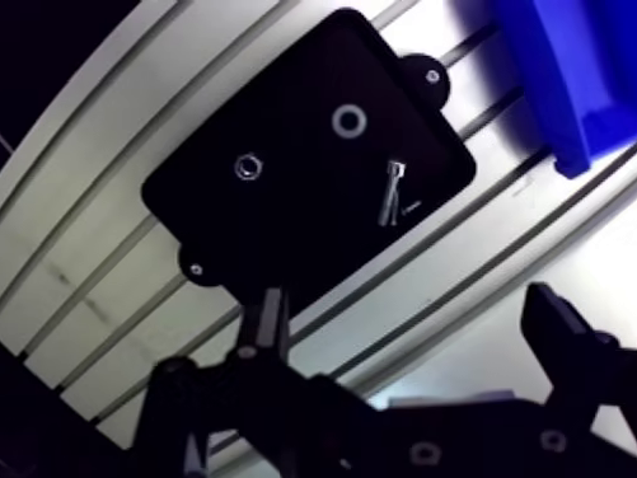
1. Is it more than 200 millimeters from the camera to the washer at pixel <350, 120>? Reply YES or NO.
YES
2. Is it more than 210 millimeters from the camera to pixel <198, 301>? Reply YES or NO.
YES
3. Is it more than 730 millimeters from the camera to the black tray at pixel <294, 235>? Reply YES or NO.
NO
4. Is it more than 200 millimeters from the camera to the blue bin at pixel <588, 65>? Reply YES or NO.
YES
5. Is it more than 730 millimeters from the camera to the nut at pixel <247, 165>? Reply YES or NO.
NO
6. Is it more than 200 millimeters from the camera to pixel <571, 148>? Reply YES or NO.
YES
